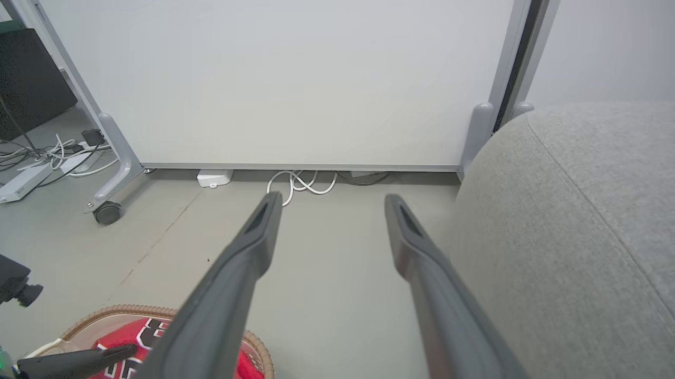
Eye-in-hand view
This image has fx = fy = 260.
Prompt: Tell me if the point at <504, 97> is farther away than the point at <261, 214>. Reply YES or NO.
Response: YES

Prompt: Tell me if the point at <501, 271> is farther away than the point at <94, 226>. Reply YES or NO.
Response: NO

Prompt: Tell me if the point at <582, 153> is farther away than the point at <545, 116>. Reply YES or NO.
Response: NO

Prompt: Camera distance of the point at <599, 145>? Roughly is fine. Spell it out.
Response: two hundred eight millimetres

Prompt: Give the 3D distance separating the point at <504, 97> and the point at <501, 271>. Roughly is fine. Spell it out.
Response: four hundred sixty-two millimetres

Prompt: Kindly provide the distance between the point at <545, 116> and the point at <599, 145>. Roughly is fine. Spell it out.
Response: eighty-two millimetres

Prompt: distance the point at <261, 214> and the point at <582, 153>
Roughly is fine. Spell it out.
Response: two hundred sixty-six millimetres

